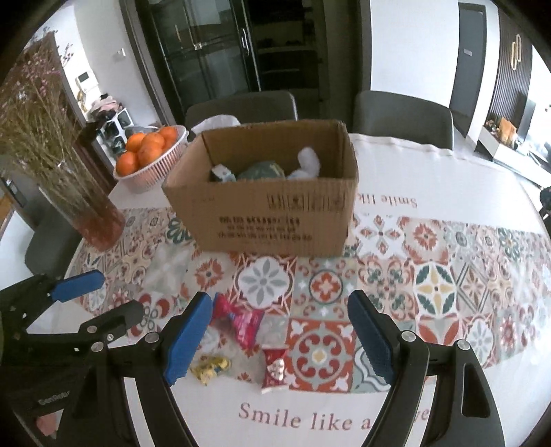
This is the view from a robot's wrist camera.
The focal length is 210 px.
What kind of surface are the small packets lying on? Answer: They are lying on a table covering with a colourful patchwork of floral tile patterns.
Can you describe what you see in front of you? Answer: I see a table with a patterned tile-style covering, and an open cardboard box holding a few items sits towards the back. In front of the box are a pink packet, a small gold-wrapped item and a small red packet, with black and blue gripper parts around them. A bowl of orange fruit and a vase of dried flowers are on the left, and dark chairs stand behind the table.
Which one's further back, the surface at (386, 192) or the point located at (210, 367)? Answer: The surface at (386, 192)
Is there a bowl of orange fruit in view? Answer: Yes, a bowl of orange fruit is near the left side of the table.
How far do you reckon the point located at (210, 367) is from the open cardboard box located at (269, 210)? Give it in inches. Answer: About 8.4 in
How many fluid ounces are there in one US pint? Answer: There are 16 US fluid ounces in one US pint.
